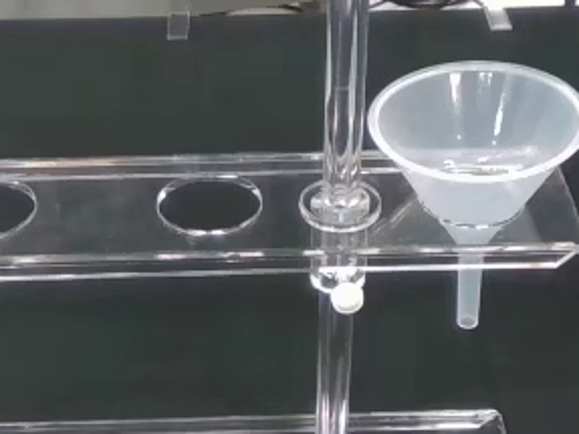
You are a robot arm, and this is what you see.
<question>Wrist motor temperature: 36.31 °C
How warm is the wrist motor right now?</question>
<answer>The wrist motor is at 36.31 °C.</answer>
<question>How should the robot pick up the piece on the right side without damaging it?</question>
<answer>Grip it gently by the rim or upper wall and lift it straight up so its narrow stem clears the hole.</answer>
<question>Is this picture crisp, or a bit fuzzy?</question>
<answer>A bit soft, with bright reflections</answer>
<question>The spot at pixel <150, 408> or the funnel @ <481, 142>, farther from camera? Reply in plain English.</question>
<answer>Measured from the camera, the farther of the spot at pixel <150, 408> and the funnel @ <481, 142> is the spot at pixel <150, 408>.</answer>
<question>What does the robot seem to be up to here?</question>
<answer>It may be placing a funnel in a clear rack or taking it out, though no movement can be seen.</answer>
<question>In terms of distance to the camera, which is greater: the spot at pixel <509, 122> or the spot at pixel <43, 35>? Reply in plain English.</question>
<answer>Of the spot at pixel <509, 122> and the spot at pixel <43, 35>, the more distant from the viewpoint is the spot at pixel <43, 35>.</answer>
